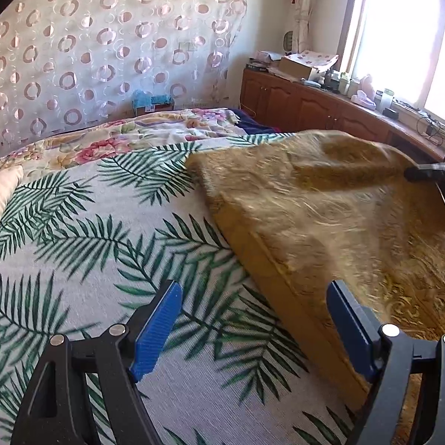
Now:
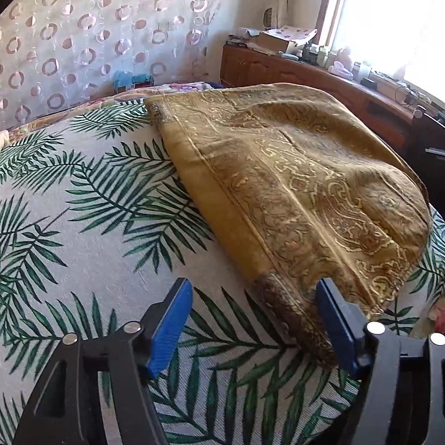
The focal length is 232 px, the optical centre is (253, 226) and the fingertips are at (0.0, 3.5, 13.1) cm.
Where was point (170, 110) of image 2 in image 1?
[217, 179]
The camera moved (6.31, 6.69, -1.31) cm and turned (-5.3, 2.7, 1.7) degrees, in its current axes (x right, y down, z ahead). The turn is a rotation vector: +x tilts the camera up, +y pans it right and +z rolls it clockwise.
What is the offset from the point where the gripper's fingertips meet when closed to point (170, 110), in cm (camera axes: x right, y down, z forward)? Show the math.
Match in image 1: (217, 179)
Lens distortion: too large to triangulate
Estimated depth ≈ 24.3 cm
Right of the camera ≈ -10.1 cm
Down from the camera ≈ -14.2 cm
From the fingertips = (right, down, depth) − fingertips = (-10.1, -14.2, 24.3) − (0.0, 3.5, 13.1) = (-10.1, -17.7, 11.2) cm
Would closing now pinch that exact spot? no
